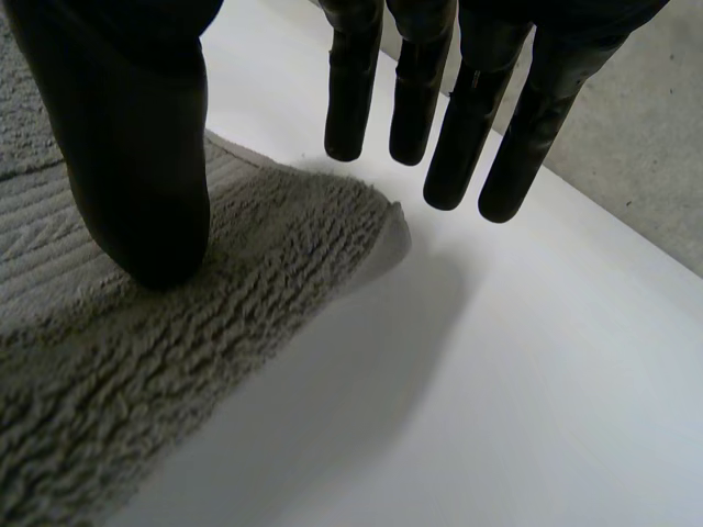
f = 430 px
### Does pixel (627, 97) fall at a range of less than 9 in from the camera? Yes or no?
no

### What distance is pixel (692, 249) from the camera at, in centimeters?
43.1

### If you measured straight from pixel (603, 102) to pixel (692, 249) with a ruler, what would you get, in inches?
6.8

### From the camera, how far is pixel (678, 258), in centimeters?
43.9

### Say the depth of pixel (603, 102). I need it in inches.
16.9

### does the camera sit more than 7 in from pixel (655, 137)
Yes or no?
yes

